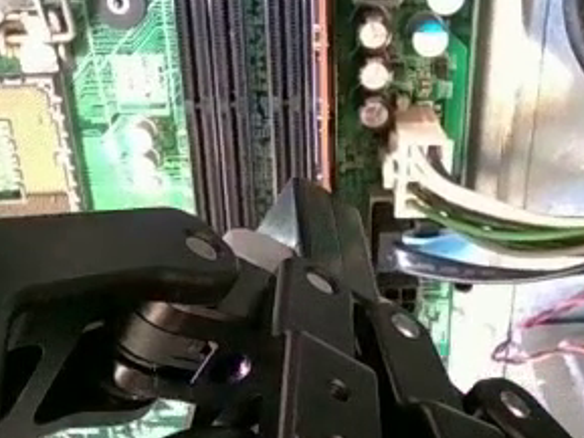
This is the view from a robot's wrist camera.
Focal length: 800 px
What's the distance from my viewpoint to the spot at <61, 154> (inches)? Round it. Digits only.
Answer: 8
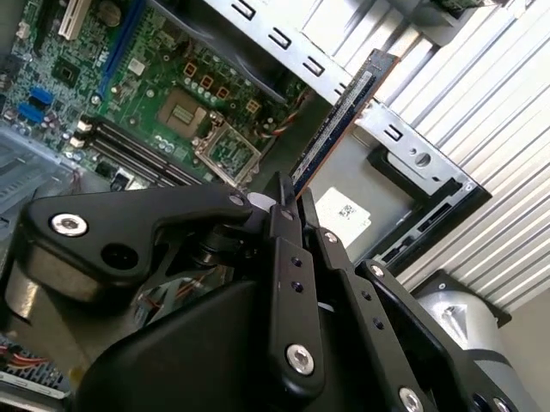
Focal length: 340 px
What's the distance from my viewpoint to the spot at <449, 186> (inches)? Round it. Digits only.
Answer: 8
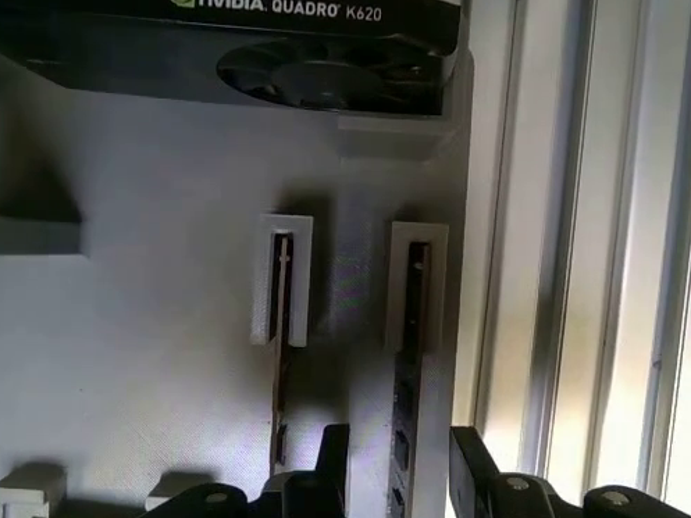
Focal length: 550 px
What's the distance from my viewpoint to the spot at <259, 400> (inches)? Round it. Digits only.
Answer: 7
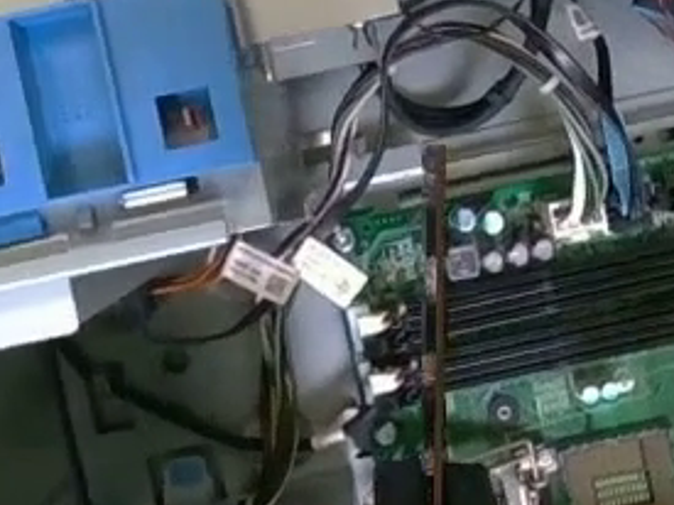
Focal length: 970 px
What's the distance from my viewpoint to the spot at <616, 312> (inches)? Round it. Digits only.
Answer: 13
